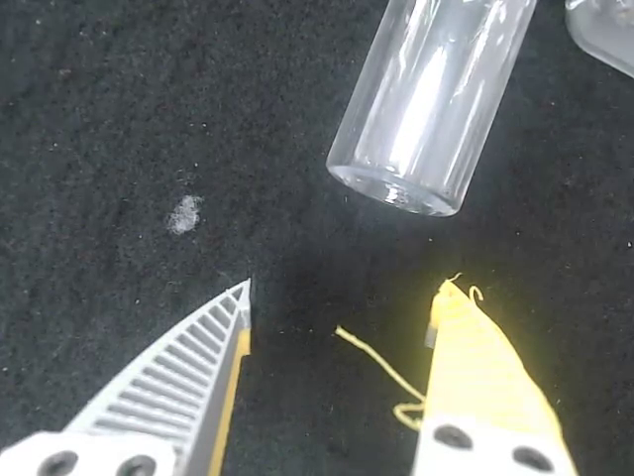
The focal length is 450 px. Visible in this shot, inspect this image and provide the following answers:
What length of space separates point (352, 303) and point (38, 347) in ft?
0.336

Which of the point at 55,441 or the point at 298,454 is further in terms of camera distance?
the point at 298,454

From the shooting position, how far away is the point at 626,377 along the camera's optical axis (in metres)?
0.171

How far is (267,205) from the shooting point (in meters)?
0.153

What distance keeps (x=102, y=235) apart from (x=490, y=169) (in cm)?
13.7

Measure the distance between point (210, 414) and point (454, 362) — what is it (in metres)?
0.052

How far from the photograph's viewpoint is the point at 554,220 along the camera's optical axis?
6.62 inches

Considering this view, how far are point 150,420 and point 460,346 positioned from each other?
0.067 metres

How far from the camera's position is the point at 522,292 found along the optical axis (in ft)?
0.544

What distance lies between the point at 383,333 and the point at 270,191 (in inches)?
2.49

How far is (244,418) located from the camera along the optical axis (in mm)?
151

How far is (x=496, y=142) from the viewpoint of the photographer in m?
0.165

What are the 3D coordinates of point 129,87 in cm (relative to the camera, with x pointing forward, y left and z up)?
(14.8, 5.7, 4.7)

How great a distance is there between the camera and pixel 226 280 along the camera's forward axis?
0.495 feet

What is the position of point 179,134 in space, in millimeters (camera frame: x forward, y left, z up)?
(150, 41, 32)

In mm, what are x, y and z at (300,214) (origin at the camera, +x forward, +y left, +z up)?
(155, 1, 6)

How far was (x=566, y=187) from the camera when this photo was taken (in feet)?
0.555

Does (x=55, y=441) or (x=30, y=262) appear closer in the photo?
(x=55, y=441)

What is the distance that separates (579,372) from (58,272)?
18.6 cm

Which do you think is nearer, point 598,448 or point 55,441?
point 55,441

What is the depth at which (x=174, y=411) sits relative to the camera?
78 millimetres
